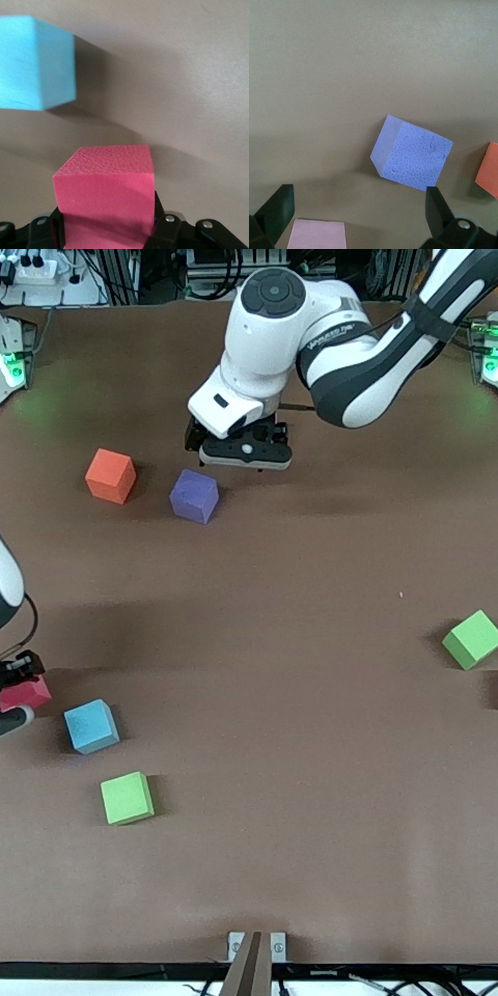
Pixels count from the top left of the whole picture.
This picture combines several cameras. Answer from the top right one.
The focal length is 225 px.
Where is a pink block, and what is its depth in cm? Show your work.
Position in the image: (317, 235)
Edge pixels: (290, 233), (345, 233)
Apparent size = 345 − 290 = 55 px
Physical size ≈ 6.2 cm
Depth = focal length × physical size ÷ apparent size = 225 × 6.2 ÷ 55 = 25.4 cm
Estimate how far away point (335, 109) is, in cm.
26.1
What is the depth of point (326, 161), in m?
0.27
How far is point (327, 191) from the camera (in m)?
0.27
